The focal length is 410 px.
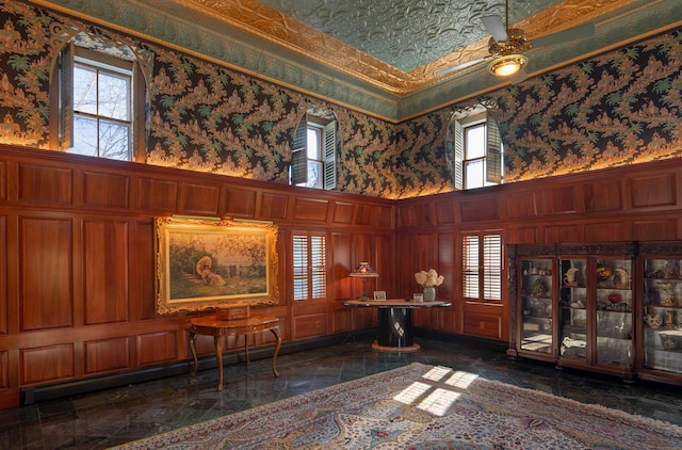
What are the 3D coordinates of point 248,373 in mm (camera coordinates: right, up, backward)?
(-1228, -1981, -5445)

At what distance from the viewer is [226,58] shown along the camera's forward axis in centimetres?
601

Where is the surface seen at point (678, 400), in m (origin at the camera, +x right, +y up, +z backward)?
(3.66, -1.90, -4.43)

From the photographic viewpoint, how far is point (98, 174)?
483 cm

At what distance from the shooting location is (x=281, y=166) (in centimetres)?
667

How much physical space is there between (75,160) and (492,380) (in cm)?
562

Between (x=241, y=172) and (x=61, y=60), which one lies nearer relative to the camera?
(x=61, y=60)

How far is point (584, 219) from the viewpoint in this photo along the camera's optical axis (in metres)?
5.74

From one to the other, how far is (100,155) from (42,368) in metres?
2.57

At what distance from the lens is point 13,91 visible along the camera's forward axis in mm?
4484

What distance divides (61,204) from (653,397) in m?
6.98

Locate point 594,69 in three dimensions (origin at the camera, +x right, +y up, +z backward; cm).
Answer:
(362, 222, -584)

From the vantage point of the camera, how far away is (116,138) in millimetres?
5328

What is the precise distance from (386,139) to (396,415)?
574 cm

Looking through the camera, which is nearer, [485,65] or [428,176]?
[485,65]

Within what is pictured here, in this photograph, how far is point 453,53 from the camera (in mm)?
6555

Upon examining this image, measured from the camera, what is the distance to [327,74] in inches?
282

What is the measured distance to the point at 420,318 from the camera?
25.6 feet

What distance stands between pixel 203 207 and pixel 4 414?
303cm

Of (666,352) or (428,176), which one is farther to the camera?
(428,176)

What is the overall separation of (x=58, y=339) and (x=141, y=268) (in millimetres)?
1147

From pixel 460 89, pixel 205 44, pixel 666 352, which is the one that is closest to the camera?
pixel 666 352

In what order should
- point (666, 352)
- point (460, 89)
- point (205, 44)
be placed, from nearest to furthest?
point (666, 352) → point (205, 44) → point (460, 89)
